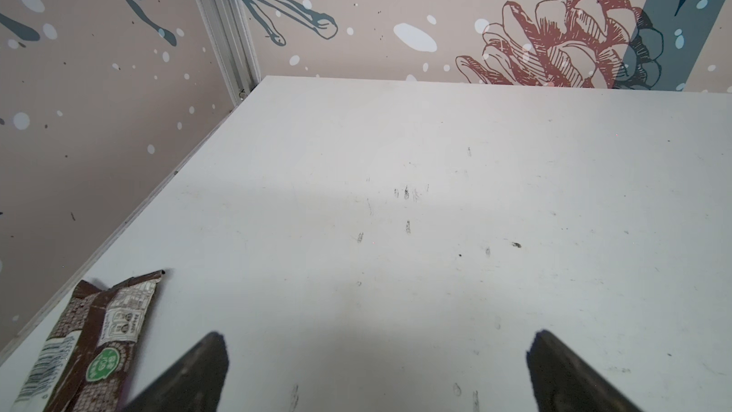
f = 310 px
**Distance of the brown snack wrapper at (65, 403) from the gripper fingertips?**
182 millimeters.

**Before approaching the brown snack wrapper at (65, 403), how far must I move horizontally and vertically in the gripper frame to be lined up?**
160 millimeters left and 83 millimeters down.

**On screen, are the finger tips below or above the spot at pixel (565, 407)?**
Above.

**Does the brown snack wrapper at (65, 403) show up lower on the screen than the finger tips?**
Yes.

